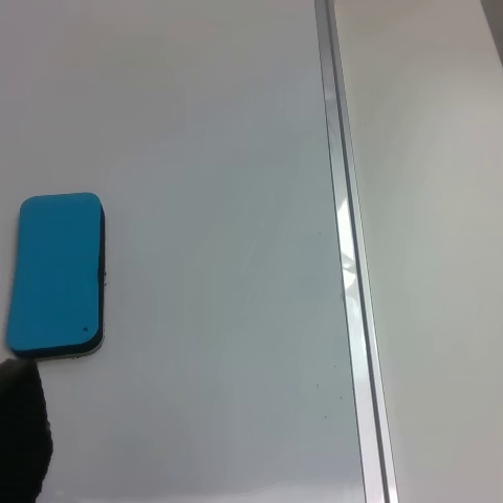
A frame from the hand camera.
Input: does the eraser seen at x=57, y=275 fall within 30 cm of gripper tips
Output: no
